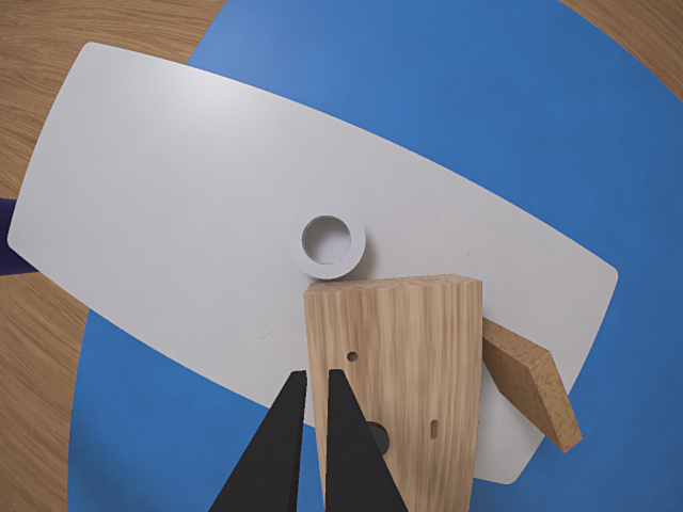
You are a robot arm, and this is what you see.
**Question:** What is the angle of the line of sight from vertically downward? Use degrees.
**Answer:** ~2°.

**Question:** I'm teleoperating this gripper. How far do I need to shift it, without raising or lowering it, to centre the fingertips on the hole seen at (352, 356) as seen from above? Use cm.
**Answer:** ~2.3cm.

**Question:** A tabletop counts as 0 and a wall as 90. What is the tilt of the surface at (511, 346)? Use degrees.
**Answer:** ~90°.

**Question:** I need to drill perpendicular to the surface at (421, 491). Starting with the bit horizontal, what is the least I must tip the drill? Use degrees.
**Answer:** ~90°.

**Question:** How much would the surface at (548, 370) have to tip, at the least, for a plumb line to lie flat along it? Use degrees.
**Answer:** ~90°.

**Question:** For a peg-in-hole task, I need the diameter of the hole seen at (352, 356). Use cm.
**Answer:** ~0.6cm.

